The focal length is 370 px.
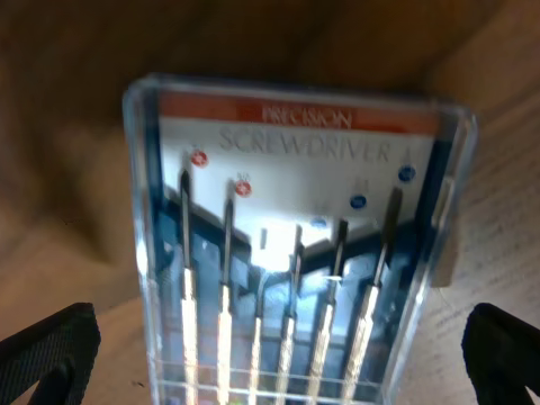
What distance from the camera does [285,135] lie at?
3.49 inches

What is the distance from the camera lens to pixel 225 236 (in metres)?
0.100

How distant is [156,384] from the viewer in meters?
0.131

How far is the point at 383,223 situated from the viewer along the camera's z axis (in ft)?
0.315

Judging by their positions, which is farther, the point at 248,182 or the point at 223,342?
the point at 223,342

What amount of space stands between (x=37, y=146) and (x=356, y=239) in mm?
88

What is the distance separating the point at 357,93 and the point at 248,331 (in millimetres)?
77

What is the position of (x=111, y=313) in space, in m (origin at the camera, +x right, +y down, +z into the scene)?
(-0.052, 0.036, 0.119)

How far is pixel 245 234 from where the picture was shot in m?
0.100

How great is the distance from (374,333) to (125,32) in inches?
4.19

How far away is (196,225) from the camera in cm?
9.9

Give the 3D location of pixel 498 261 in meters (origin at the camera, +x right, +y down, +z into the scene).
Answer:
(0.064, 0.016, 0.101)

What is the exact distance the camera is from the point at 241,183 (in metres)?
0.094

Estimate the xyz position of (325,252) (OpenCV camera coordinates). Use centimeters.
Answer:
(1.5, 1.4, 10.0)

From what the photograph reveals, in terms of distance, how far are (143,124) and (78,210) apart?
3.5 cm

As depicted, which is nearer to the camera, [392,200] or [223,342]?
[392,200]

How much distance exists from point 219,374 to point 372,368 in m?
0.051

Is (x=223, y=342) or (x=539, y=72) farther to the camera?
(x=223, y=342)

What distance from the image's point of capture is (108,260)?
0.110m

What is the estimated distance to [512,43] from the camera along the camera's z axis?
0.078 m

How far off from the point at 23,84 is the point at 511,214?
0.129 metres
